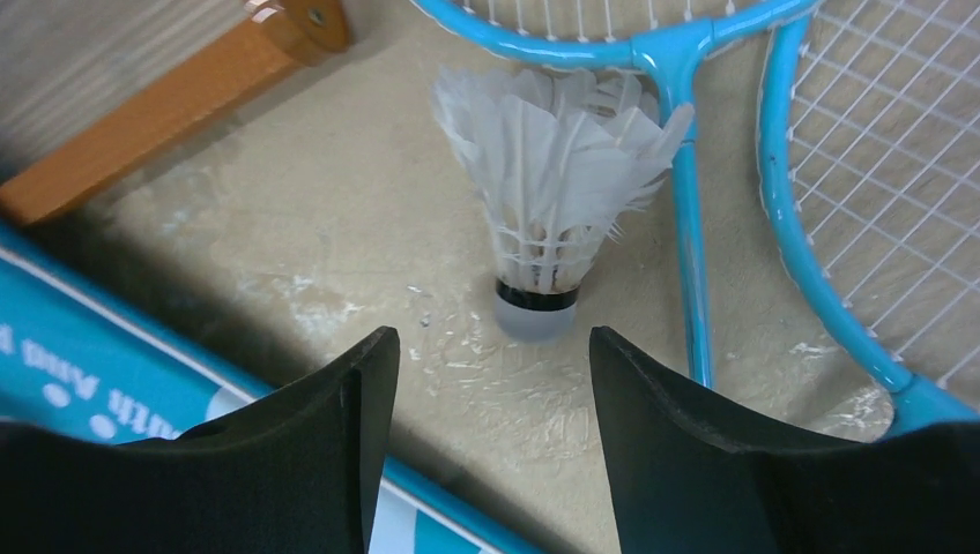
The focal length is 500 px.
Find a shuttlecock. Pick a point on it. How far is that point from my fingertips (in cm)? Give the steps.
Where the fingertips would meet: pixel (493, 336), depth ≈ 15.0 cm
Shuttlecock: pixel (563, 149), depth ≈ 12.0 cm
Forward = object depth − fingertip depth = 12.0 − 15.0 = -3.0 cm
Right of the fingertips ≈ 1.7 cm
Down from the fingertips ≈ -4.8 cm
Total distance = √(forward² + right² + down²) = √((-3.0)² + 1.7² + (-4.8)²) = 5.9 cm
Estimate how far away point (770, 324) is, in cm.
15.3
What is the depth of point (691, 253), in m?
0.144
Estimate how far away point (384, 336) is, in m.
0.134
